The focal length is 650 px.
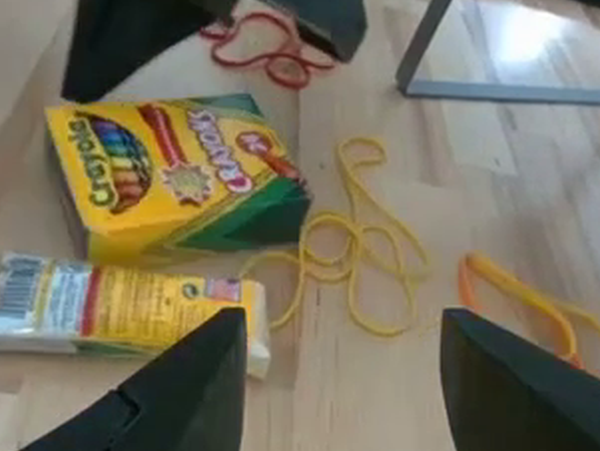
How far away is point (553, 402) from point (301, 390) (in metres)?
0.176

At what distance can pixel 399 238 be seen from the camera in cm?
31.6

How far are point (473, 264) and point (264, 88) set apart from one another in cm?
15.3

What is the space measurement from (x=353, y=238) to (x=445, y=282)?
0.047 metres

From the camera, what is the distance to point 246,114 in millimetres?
299

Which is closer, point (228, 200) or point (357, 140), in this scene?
point (228, 200)

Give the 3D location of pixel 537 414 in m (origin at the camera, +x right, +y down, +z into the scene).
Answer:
(0.028, 0.022, 0.076)

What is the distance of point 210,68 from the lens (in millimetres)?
369

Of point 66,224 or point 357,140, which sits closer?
point 66,224

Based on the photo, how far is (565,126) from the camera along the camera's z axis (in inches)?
17.44

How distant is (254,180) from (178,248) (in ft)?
0.139

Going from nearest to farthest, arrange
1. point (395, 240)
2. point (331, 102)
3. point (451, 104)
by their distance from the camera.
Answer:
1. point (395, 240)
2. point (331, 102)
3. point (451, 104)

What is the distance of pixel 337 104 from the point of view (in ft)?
1.248

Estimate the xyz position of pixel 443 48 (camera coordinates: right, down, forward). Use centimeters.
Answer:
(10.4, -12.8, 46.9)

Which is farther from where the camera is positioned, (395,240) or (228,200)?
(395,240)

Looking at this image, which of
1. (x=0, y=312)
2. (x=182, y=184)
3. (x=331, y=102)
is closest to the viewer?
(x=0, y=312)

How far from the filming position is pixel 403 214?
0.329 meters

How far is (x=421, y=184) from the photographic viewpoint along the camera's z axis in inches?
13.83

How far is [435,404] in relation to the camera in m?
0.255

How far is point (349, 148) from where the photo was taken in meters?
0.354

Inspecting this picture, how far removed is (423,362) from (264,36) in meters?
0.237

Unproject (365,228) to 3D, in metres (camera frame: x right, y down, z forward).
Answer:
(0.032, 0.001, 0.314)
